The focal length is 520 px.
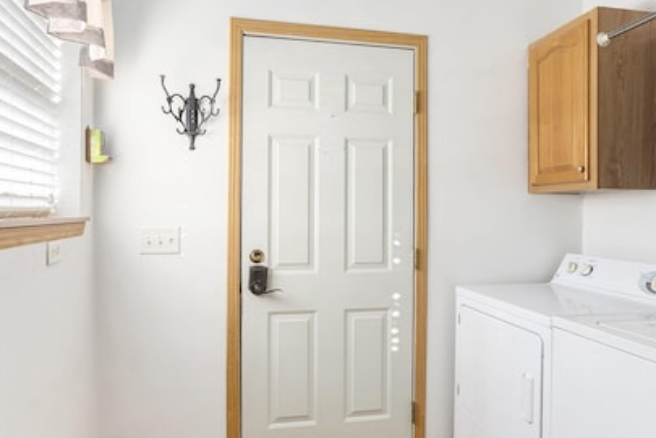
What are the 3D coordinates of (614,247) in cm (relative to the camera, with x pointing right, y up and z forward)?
(137, -14, 246)

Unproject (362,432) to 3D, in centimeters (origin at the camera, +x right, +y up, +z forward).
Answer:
(16, -104, 246)

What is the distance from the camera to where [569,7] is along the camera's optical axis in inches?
107

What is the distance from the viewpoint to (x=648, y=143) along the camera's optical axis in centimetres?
220

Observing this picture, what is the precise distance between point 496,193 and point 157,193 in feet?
5.36

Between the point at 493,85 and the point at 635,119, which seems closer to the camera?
the point at 635,119

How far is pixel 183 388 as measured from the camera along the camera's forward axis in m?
2.30

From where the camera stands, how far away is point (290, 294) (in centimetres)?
241

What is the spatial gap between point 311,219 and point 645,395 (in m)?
1.50

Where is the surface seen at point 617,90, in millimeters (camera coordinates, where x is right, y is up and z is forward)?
(1191, 525, 2157)

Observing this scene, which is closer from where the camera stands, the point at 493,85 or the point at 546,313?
the point at 546,313

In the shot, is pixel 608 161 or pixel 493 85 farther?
pixel 493 85

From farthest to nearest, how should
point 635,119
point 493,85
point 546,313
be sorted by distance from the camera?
point 493,85 → point 635,119 → point 546,313

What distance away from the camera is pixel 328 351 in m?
2.44

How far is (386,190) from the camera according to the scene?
8.24 feet

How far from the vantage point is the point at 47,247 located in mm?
1654

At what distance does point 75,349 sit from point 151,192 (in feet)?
2.38

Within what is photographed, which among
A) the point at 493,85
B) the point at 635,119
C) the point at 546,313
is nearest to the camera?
the point at 546,313

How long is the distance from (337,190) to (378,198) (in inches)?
8.0

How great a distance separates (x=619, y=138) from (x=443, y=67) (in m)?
0.87

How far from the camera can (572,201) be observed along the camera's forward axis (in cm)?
270

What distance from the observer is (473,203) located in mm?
2603

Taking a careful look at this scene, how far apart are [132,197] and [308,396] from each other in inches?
47.9
